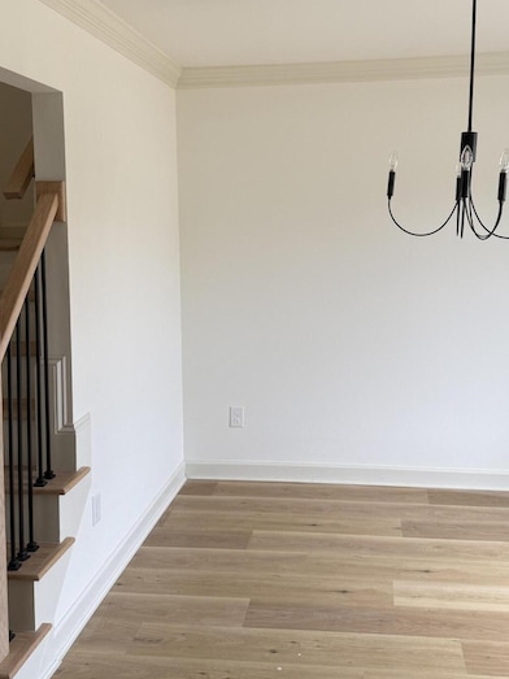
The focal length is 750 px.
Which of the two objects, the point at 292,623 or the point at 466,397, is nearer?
the point at 292,623

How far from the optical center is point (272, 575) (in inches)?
135

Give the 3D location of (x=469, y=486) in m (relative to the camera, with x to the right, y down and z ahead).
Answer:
(1.25, 0.84, 4.43)

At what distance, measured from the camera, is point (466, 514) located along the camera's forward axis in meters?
4.08

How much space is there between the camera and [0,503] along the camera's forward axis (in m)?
2.36

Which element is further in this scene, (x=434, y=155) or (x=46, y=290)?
(x=434, y=155)

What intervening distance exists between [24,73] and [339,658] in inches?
91.9

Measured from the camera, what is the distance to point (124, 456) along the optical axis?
3.57 m

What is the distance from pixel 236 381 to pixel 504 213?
1.82 m

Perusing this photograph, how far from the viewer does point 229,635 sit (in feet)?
9.76

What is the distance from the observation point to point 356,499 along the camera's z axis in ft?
14.1

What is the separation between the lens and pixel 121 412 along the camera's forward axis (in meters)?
3.51

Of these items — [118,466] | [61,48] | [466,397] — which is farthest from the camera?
[466,397]

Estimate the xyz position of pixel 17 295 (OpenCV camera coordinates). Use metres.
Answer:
(-0.78, -0.15, 2.51)

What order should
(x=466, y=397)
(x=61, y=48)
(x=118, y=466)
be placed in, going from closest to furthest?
(x=61, y=48) < (x=118, y=466) < (x=466, y=397)

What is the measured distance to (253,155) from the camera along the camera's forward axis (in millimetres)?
4295

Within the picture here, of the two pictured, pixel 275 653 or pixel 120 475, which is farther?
pixel 120 475

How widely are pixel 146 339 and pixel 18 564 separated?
4.77 ft

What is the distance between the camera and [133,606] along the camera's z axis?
3206 millimetres

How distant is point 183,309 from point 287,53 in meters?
1.60

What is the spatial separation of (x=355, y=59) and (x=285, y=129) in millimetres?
554

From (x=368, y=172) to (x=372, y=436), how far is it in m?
1.55

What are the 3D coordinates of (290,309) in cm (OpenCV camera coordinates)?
(21, -18, 441)
